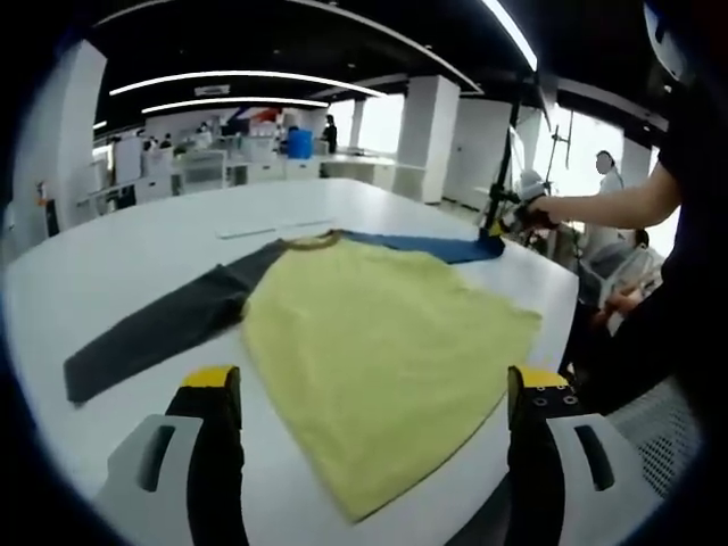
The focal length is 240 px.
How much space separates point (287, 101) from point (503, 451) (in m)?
7.352

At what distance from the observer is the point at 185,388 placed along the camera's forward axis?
0.068m

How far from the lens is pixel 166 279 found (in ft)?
0.925

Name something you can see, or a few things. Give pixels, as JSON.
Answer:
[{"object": "white table", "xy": [137, 250]}]

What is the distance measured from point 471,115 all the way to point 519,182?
5017 millimetres

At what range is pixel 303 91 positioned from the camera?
520.0cm

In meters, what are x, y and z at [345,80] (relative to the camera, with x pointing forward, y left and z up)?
(4.454, 0.682, 4.436)

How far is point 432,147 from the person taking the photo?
12.851ft

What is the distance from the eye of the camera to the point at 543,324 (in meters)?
0.310

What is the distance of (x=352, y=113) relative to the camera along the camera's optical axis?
5513 mm

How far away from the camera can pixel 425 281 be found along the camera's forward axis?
387 millimetres

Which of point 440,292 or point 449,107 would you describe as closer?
point 440,292

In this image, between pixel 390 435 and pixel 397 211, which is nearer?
pixel 390 435

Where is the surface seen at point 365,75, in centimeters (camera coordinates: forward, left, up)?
(408.8, 18.1, 420.6)

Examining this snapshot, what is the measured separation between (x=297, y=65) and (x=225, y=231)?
5.139 m

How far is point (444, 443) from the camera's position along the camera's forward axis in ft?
0.509

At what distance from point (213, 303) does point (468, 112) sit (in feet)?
18.245

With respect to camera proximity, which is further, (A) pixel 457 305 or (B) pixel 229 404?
(A) pixel 457 305
